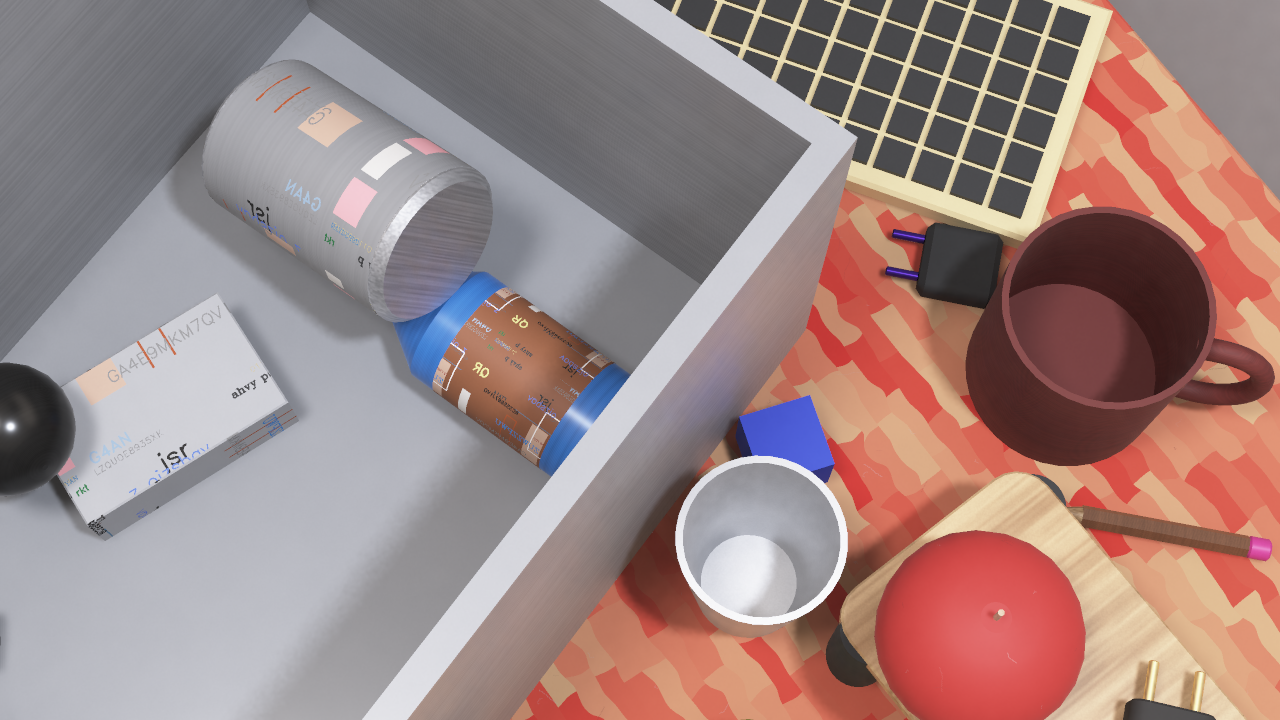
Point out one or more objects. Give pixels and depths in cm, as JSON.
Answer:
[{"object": "bottle", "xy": [511, 369], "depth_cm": 85.5}, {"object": "pencil", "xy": [1173, 532], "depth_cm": 88.7}]

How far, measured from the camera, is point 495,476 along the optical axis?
0.899m

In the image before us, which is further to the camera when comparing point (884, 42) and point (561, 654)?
point (884, 42)

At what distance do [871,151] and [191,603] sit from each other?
37.5cm

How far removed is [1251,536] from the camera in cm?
88.8

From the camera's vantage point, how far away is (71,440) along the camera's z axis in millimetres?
843

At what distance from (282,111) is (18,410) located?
165 mm

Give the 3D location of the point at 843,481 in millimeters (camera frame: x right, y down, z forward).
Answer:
(93, 55, 902)

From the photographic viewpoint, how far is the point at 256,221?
2.779 feet

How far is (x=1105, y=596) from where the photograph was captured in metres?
0.823

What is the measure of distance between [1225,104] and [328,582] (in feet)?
2.227

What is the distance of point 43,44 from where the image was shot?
30.74 inches

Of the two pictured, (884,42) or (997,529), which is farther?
(884,42)

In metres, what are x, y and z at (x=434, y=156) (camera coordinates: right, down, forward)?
(-0.085, -0.084, 0.822)

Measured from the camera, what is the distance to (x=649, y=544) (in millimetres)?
893

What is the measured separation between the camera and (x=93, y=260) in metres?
0.929

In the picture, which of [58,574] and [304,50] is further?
[304,50]

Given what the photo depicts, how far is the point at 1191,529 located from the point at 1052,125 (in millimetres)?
200
